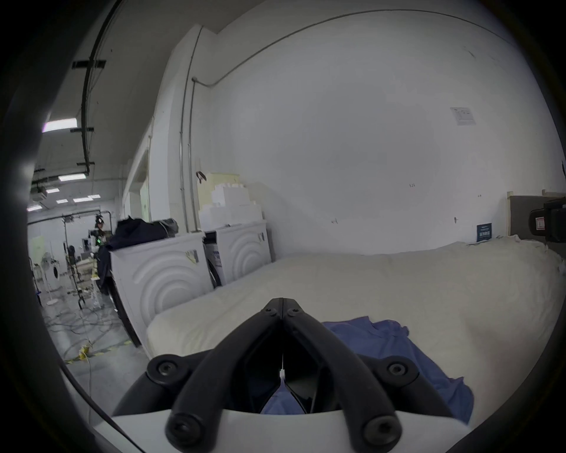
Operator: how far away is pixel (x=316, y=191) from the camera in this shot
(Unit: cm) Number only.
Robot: 135.3
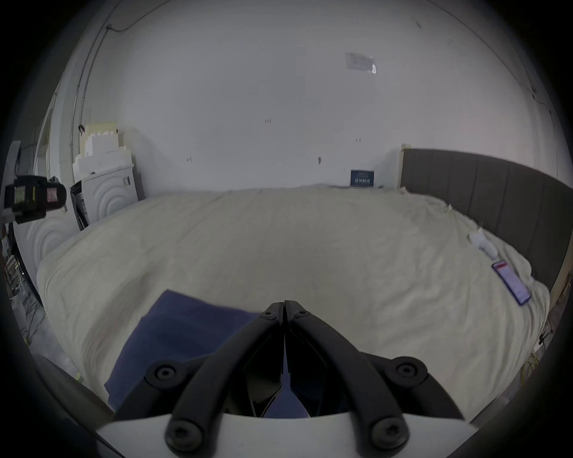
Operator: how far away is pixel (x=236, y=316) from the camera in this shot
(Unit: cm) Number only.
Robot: 21.3
